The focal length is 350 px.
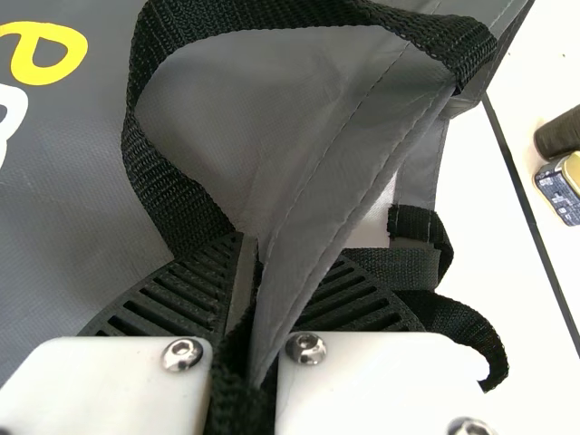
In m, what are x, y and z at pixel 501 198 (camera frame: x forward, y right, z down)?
(0.455, 0.274, -0.017)

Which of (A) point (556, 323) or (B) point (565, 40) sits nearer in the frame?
(A) point (556, 323)

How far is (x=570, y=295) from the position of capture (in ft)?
1.43

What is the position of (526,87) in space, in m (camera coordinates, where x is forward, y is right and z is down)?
(0.536, 0.362, -0.191)

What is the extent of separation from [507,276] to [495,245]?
0.04 metres

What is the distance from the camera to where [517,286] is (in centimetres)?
42.1

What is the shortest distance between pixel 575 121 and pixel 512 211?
15.0 cm

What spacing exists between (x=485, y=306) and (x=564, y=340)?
112 millimetres

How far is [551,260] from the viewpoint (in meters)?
0.45

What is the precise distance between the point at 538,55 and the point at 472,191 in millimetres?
314

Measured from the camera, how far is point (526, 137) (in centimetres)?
50.3

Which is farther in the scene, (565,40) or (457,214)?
(565,40)

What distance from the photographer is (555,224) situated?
468mm

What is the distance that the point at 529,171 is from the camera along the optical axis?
483 millimetres

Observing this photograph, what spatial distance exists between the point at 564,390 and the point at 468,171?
0.891 feet

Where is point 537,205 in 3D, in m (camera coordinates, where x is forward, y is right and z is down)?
(0.469, 0.332, -0.009)

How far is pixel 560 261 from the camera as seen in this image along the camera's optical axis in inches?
17.72

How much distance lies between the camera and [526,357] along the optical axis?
397 mm

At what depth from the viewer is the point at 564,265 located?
0.45 m

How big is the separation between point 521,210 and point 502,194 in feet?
0.11
